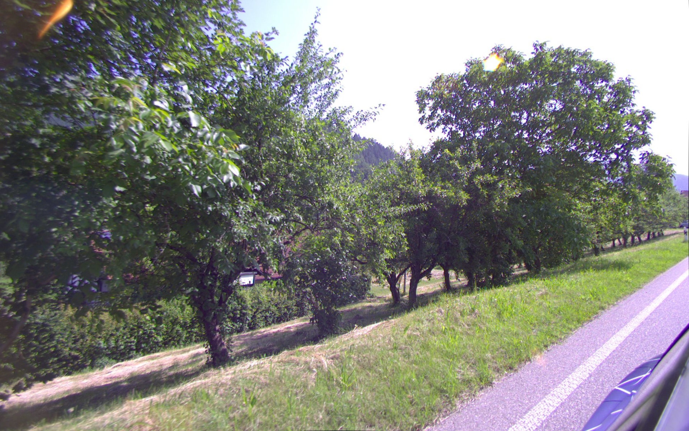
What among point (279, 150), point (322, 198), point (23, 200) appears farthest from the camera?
point (322, 198)

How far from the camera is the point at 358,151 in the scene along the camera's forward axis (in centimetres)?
602

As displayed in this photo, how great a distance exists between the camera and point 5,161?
341 centimetres

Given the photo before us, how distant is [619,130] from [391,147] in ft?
23.3

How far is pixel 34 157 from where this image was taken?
3389mm

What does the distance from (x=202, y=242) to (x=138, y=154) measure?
4.55 feet

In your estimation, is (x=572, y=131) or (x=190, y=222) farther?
(x=572, y=131)

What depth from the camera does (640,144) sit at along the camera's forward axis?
447 inches

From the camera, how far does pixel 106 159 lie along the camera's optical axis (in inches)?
118

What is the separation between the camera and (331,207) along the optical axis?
610cm

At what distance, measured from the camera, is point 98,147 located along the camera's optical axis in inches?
123

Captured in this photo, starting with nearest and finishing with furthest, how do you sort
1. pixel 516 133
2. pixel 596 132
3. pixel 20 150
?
1. pixel 20 150
2. pixel 596 132
3. pixel 516 133

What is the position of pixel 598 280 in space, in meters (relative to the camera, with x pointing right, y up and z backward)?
(5.80, -1.49, -8.00)

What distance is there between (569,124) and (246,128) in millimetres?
10229

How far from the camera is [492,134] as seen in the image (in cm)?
1259

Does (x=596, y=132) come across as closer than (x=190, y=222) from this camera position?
No

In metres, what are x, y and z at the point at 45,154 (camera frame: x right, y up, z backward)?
(-2.79, 0.51, -3.37)

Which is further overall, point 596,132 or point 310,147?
point 596,132

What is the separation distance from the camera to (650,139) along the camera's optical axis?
11317 millimetres

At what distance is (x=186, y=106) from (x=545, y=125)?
12.0 m

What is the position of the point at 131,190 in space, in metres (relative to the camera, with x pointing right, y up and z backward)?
(-2.78, 0.26, -4.74)

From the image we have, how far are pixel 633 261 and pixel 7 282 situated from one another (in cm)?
1509

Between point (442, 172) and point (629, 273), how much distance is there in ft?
17.1
